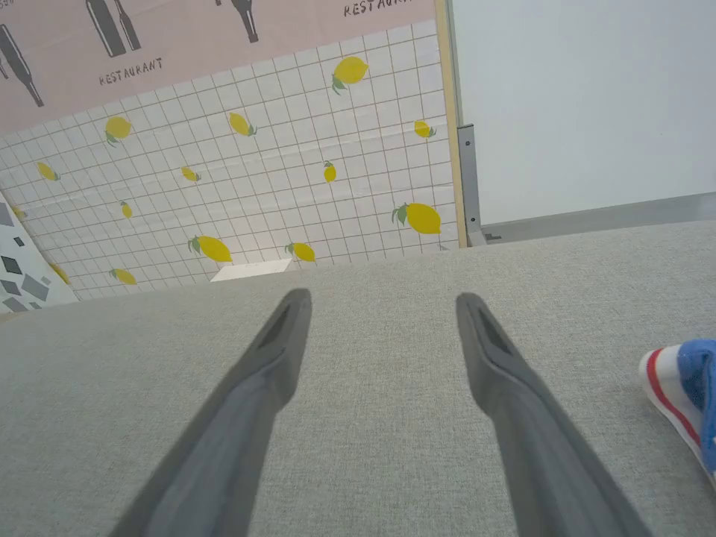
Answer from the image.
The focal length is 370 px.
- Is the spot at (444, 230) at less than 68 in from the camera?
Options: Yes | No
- Yes
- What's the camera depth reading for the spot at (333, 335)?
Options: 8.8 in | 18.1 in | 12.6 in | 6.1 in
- 12.6 in
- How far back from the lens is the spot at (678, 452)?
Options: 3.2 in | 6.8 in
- 6.8 in
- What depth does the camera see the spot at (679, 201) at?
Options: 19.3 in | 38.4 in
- 38.4 in
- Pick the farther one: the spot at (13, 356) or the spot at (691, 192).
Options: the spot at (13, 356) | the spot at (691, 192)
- the spot at (691, 192)
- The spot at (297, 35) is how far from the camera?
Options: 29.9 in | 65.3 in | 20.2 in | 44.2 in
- 29.9 in
